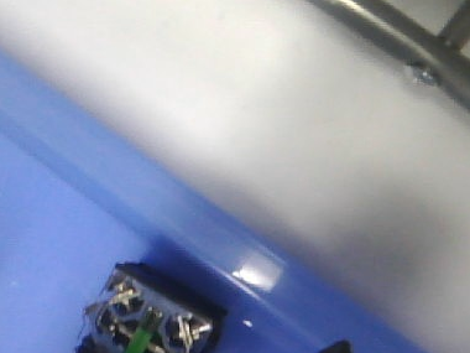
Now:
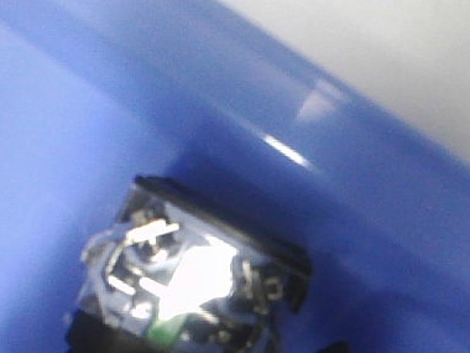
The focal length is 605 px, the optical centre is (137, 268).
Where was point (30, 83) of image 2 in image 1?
[56, 200]
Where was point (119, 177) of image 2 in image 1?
[109, 262]
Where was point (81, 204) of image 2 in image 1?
[86, 278]
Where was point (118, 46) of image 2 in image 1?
[107, 189]
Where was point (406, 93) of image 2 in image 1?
[289, 214]
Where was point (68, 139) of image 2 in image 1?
[79, 236]
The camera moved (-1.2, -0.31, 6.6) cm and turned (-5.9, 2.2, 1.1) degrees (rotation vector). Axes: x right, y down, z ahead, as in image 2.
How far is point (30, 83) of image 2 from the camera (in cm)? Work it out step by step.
Match in image 1: (56, 200)
Lens distortion: small
With the camera's turn undone = (56, 200) rotated by (5.9, -2.2, -1.1) degrees = (29, 137)
Parallax in y = 137 - 83 = 54 px
Pixels from centre = 137 - 268 = -131 px
Depth = (focal length * move down - pixels from centre * move ahead) / parallax = (605 * (-0.31) - (-131) * 6.6) / 54 = (-187.55 - (-864.6)) / 54 = 677.05 / 54 = 12.5 cm
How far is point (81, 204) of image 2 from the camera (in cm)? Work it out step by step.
Match in image 1: (86, 278)
Lens distortion: small
With the camera's turn undone = (86, 278) rotated by (5.9, -2.2, -1.1) degrees = (62, 217)
Parallax in x = 62 - 81 = -19 px
Pixels from centre = 62 - 137 = -75 px
Depth = (focal length * move right - pixels from centre * move ahead) / parallax = (605 * (-1.2) - (-75) * 6.6) / (-19) = (-726 - (-495)) / (-19) = -231 / (-19) = 12.2 cm
